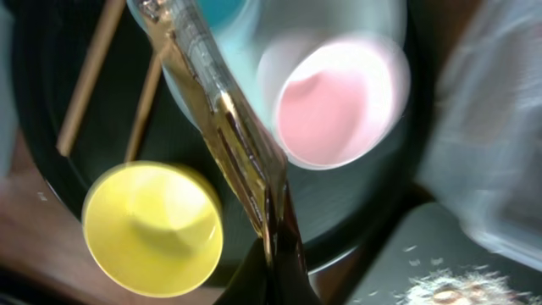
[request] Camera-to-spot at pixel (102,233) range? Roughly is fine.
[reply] 24 centimetres
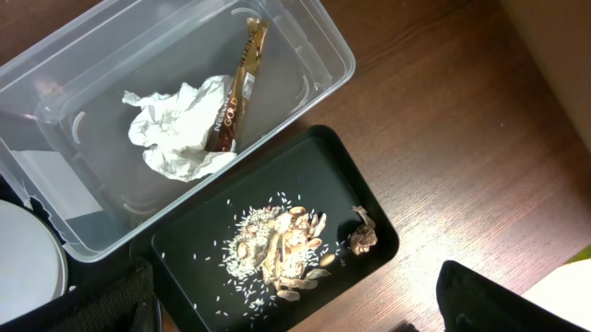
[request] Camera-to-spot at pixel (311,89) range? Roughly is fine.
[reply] 39 centimetres
